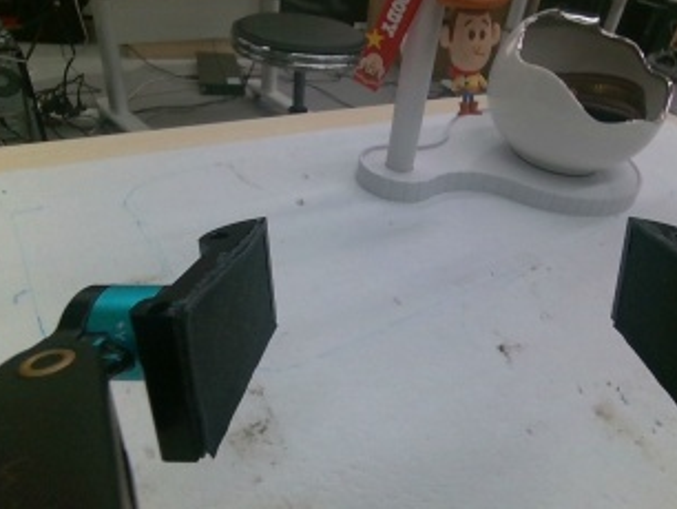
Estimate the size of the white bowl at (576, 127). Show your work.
True span ≈ 12.4 cm
Opposite edges: (511, 34), (632, 155)
Span in pixels = √((632 − 511)² + (155 − 34)²) = 171 px
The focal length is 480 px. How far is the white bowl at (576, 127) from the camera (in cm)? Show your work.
Distance from the camera = focal length × true span / span in pixels = 480 × 12.4 / 171 = 34.8 cm
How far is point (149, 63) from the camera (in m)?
2.198
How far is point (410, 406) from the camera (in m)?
0.199
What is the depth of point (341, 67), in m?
1.081
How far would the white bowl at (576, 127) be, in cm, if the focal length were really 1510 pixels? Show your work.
Distance from the camera = focal length × true span / span in pixels = 1510 × 12.4 / 171 = 109.5 cm
